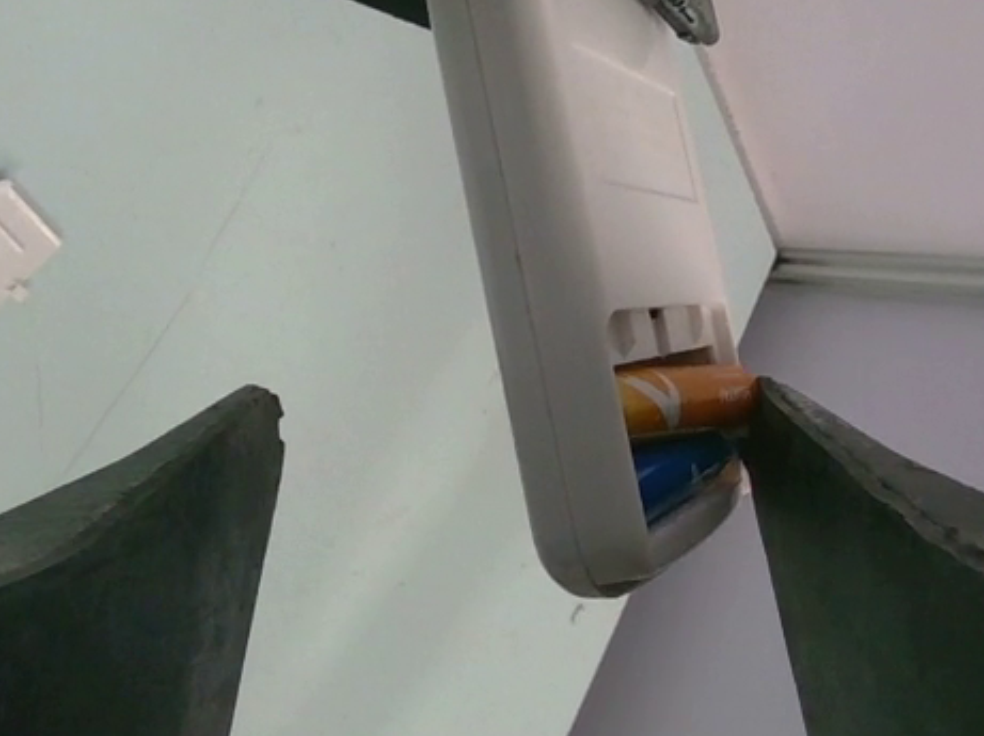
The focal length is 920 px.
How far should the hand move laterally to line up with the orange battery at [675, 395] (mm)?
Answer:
My estimate is 22 millimetres to the right.
